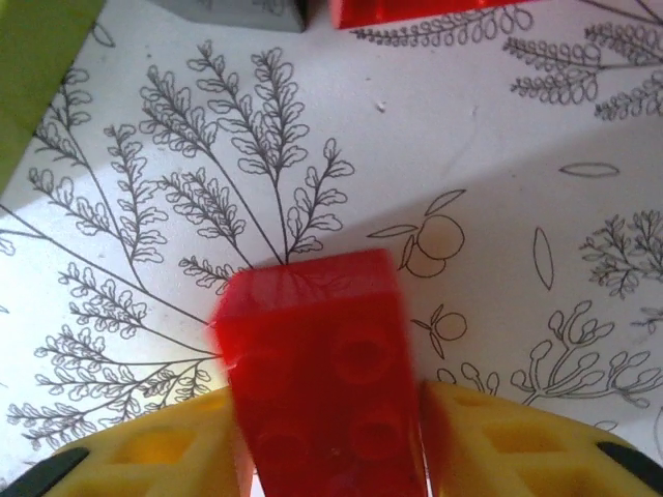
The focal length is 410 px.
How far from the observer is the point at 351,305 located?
6.5cm

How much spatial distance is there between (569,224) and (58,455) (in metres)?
0.096

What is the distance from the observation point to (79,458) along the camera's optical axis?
6.1 centimetres

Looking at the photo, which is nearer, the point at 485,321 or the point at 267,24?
the point at 267,24

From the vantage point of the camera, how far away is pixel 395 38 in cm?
6.6

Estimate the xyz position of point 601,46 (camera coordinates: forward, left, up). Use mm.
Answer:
(66, -44, 33)

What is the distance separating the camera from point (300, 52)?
2.62 inches

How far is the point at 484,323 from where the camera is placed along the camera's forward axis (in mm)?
85

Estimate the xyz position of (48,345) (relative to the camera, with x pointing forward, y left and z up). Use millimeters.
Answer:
(87, 62, -21)

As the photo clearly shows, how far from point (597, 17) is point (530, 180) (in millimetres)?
27

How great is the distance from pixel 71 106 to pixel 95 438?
2.23 inches

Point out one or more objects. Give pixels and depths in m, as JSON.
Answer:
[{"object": "red brick", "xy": [311, 342], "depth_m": 0.067}, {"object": "bench", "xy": [497, 155], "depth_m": 0.073}]

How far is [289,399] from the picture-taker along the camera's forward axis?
7.1 centimetres

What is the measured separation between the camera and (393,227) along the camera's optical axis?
0.078 metres

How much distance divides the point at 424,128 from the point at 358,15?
0.070 ft

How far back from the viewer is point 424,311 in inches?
3.32
